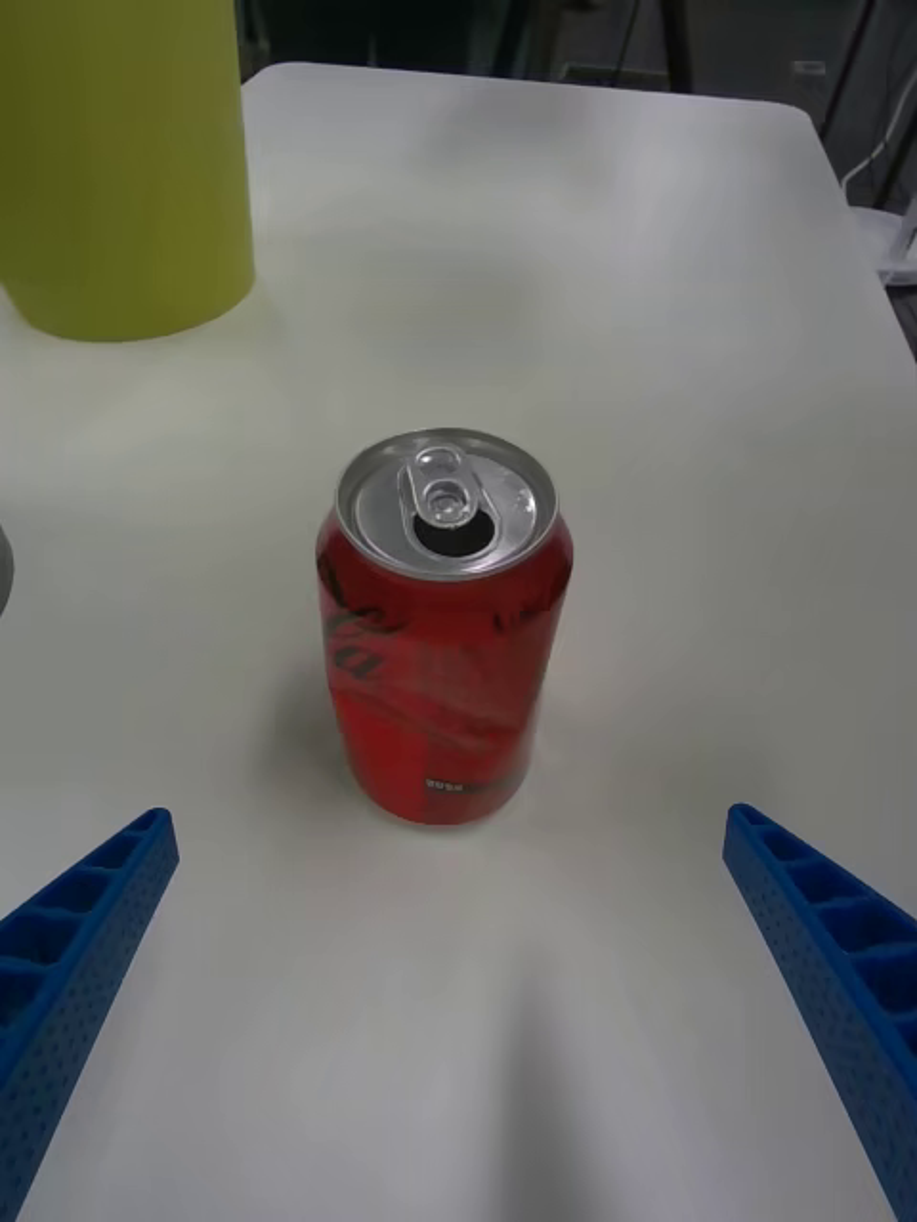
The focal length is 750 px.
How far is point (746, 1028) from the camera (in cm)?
22.3
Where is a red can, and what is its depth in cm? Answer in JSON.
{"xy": [440, 592], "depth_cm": 17.1}
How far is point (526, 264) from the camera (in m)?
0.55
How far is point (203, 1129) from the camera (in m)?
0.20
